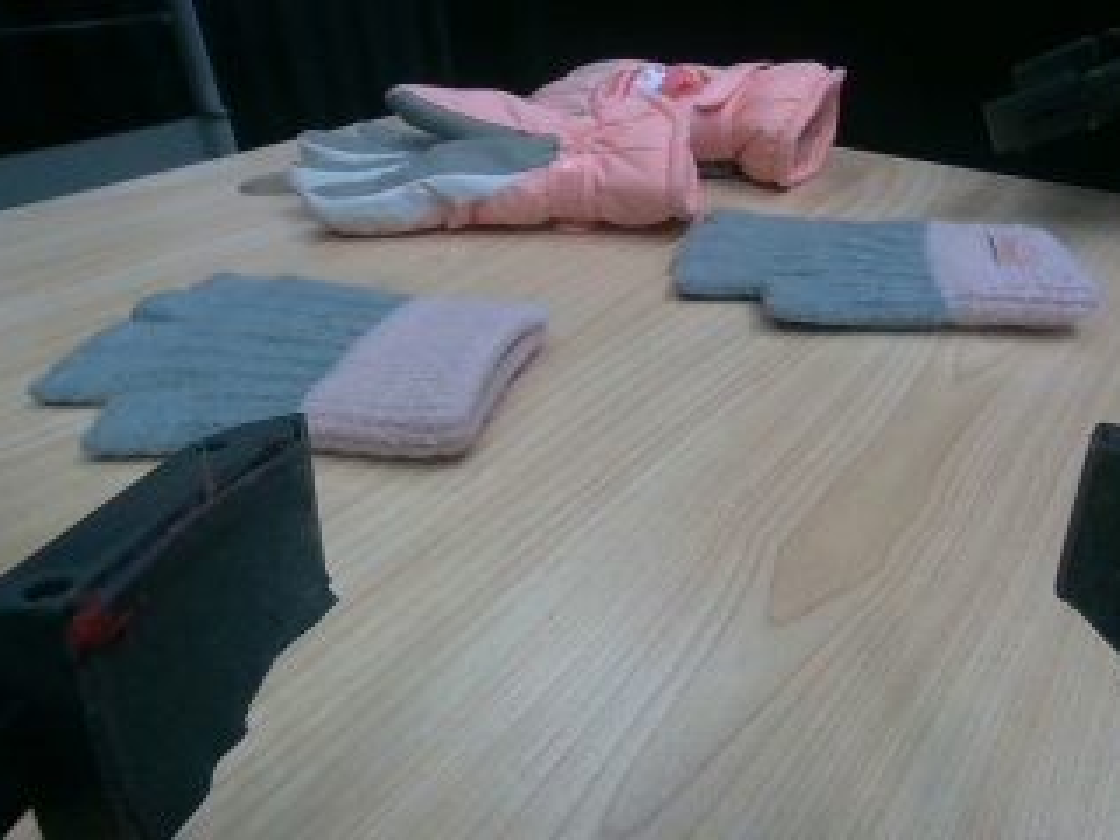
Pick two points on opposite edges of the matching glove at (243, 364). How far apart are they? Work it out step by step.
Real size ≈ 15.6 cm
Opposite edges: (61, 362), (520, 368)
Size in the image = √((520 − 61)² + (368 − 362)²) = 459 px
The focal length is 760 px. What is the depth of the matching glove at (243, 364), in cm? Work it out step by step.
Depth = focal length × real size / size in the image = 760 × 15.6 / 459 = 25.8 cm
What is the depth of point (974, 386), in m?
0.246
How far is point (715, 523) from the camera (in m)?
0.194
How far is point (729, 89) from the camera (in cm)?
40.7
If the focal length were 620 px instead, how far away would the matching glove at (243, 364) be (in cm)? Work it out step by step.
Depth = focal length × real size / size in the image = 620 × 15.6 / 459 = 21.1 cm
